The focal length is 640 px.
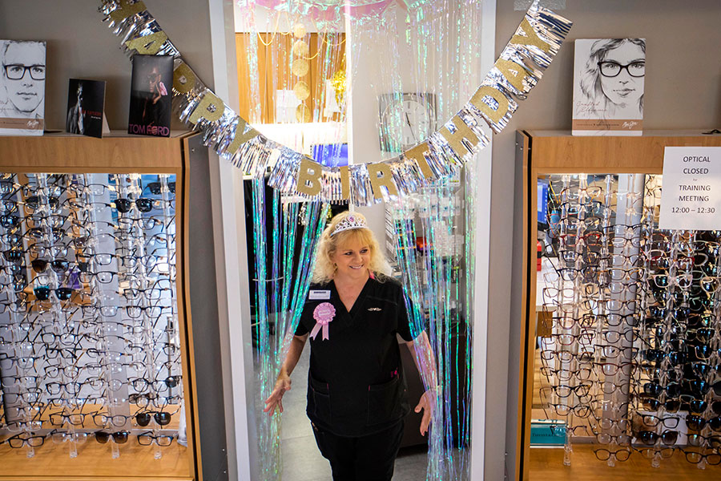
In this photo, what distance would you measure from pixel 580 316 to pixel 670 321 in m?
0.32

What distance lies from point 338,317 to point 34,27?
1.50 metres

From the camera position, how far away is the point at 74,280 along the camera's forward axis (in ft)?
7.84

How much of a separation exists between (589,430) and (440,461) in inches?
23.1

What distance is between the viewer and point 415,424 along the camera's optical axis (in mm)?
3287

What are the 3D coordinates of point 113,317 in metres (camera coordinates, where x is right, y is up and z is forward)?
(-0.92, -0.29, 2.41)

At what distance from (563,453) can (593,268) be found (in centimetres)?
73

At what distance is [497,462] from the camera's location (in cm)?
265

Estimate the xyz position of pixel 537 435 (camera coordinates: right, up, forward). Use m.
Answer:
(0.67, -0.74, 2.44)

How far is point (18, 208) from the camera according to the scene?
232 centimetres

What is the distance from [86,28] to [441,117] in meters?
1.31

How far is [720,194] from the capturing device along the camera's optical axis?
2.13m

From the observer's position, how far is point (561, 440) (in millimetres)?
2441

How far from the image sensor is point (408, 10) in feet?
7.42

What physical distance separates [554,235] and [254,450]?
4.87 feet

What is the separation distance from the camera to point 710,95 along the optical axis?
2314 mm

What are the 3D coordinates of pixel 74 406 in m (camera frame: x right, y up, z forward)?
(-1.12, -0.64, 2.51)

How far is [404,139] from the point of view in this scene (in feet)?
7.59
